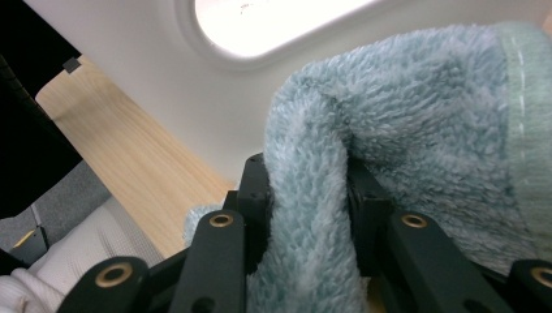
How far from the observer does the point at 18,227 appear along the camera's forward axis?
50.88 inches

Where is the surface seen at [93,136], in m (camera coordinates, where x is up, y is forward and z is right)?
(0.019, 0.274, -0.178)

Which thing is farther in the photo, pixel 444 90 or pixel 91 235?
pixel 91 235

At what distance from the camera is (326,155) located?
0.078 metres

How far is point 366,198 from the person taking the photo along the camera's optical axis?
0.073m

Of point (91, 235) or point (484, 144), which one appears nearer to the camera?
point (484, 144)

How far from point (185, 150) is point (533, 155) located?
19.4 cm

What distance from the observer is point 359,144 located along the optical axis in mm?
87

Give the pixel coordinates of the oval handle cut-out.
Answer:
(274, 20)

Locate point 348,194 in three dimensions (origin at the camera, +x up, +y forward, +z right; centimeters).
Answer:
(-1.1, 8.1, 2.1)

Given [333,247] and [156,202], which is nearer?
[333,247]

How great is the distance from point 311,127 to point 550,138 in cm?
5.6

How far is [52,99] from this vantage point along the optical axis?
36.4cm

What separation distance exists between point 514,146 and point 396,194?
34mm

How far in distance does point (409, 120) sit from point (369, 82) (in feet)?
0.050

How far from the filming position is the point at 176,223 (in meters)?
0.175

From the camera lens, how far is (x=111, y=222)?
0.255m

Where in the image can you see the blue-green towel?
(391, 131)

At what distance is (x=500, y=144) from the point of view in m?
0.070
